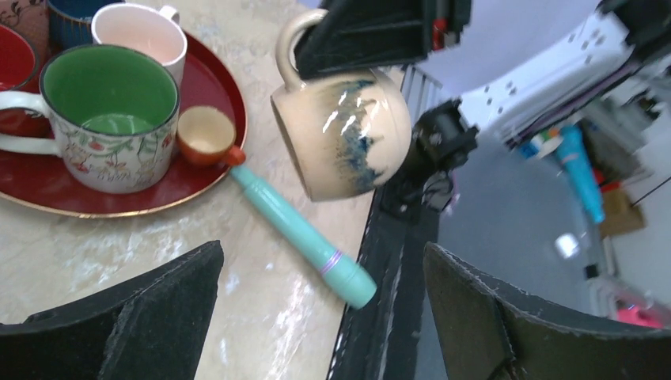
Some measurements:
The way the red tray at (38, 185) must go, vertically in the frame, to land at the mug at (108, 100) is up.
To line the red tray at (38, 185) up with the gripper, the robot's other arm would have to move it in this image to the right.
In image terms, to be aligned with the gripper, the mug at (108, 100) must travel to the right.
